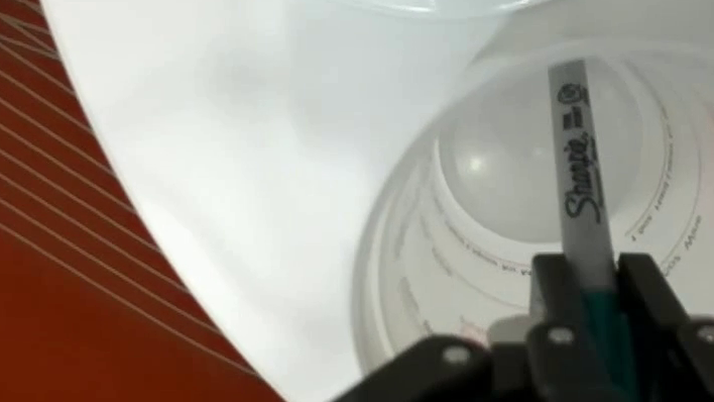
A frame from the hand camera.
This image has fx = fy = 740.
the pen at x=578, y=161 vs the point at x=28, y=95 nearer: the pen at x=578, y=161
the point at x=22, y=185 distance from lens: 544 mm
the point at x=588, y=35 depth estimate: 214 mm
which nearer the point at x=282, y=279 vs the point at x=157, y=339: the point at x=282, y=279
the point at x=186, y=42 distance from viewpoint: 229 mm
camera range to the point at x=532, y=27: 216 mm
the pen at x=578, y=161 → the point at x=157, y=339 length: 457 mm
